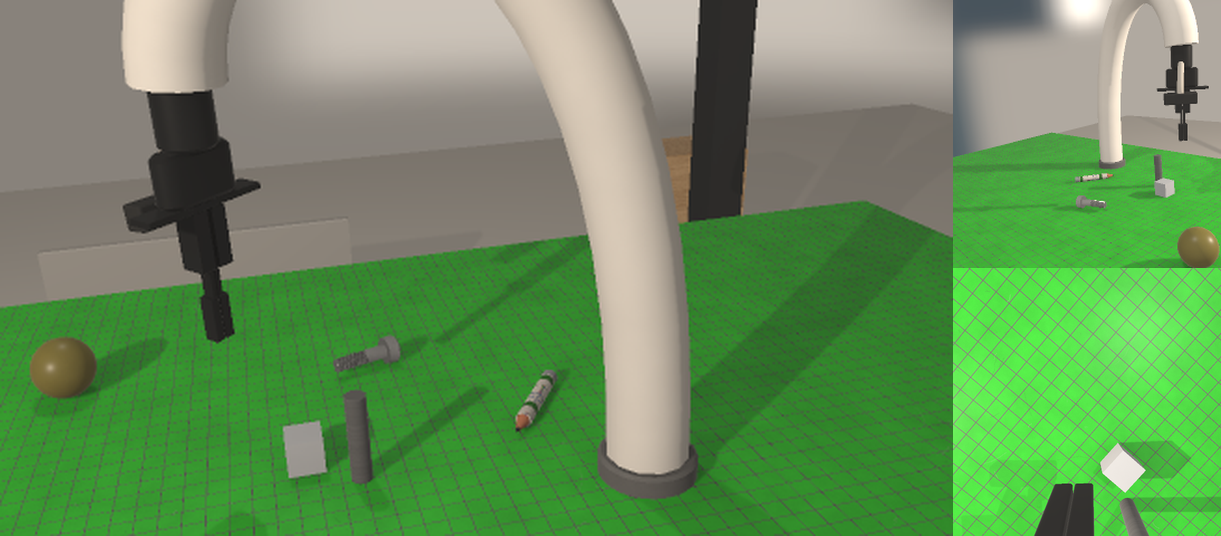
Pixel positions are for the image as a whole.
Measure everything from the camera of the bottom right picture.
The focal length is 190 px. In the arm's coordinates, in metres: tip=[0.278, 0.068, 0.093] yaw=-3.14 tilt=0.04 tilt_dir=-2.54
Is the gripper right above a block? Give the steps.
Block: at (1122, 467)
Going straight down, the gripper lands at: (1081, 436)
Offset right in the image ≈ 0.046 m
Offset up in the image ≈ -0.030 m
Image right, in the arm's axes = (cos(yaw), sin(yaw)) = (cos(-3.14), sin(-3.14)) = (-1.000, -0.002)
Image up, in the arm's axes = (-sin(yaw), cos(yaw)) = (0.002, -1.000)
Move = offset right × image right + offset up × image up = 0.046 × (-1.000, -0.002) + (-0.030) × (0.002, -1.000) = (-0.046, 0.030) m
New position = tip + move = (0.278, 0.068) + (-0.046, 0.030) = (0.232, 0.098) m
Distance to move = √((-0.046)² + 0.030²) = 0.055 m
Lined up (within 0.02 m)? 0.055 ≥ 0.02, so no
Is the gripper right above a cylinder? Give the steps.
Cylinder: at (1137, 533)
Going straight down, the gripper lands at: (1081, 436)
Offset right in the image ≈ 0.056 m
Offset up in the image ≈ -0.084 m
Image right, in the arm's axes = (cos(yaw), sin(yaw)) = (cos(-3.14), sin(-3.14)) = (-1.000, -0.002)
Image up, in the arm's axes = (-sin(yaw), cos(yaw)) = (0.002, -1.000)
Move = offset right × image right + offset up × image up = 0.056 × (-1.000, -0.002) + (-0.084) × (0.002, -1.000) = (-0.056, 0.084) m
New position = tip + move = (0.278, 0.068) + (-0.056, 0.084) = (0.222, 0.152) m
Distance to move = √((-0.056)² + 0.084²) = 0.101 m
Lined up (within 0.02 m)? 0.101 ≥ 0.02, so no
